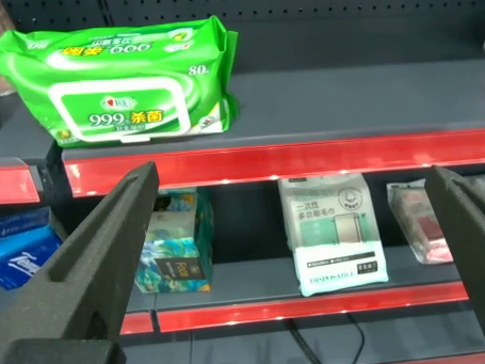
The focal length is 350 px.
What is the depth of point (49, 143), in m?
0.377
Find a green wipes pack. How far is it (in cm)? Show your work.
Pixel: (115, 73)
Endpoints: (17, 91), (230, 75)
Apparent span = √((230 - 17)² + (91 - 75)²) = 214 px
Real span ≈ 19.1 cm
Depth = focal length × real span / apparent span = 350 × 19.1 / 214 = 31.2 cm
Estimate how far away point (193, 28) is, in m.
0.329
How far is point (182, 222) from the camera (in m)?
0.574
